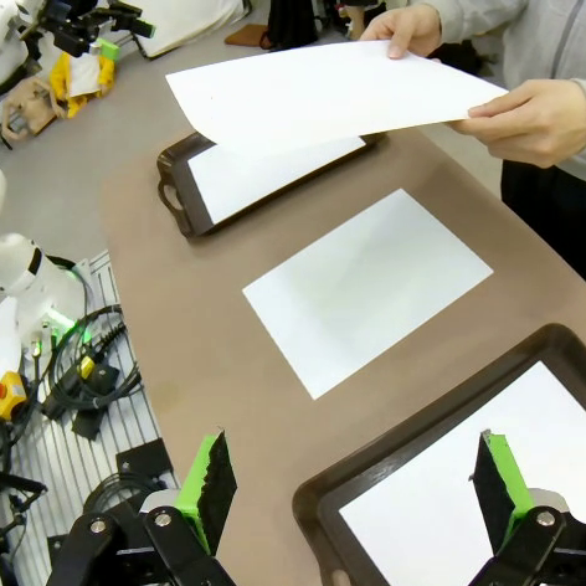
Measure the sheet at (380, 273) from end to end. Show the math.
Real size ≈ 29.2 cm
Edge pixels: (278, 345), (445, 228)
Size in pixels = sqrt((445 - 278)^2 + (345 - 228)^2) = 204 px
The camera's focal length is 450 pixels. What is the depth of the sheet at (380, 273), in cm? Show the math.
Distance = focal length * real size / size in pixels = 450 * 29.2 / 204 = 64.4 cm
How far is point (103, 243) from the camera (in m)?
2.119
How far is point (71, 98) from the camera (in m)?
2.943
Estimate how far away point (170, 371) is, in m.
0.605
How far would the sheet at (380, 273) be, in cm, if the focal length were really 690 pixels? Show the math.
Distance = focal length * real size / size in pixels = 690 * 29.2 / 204 = 98.8 cm
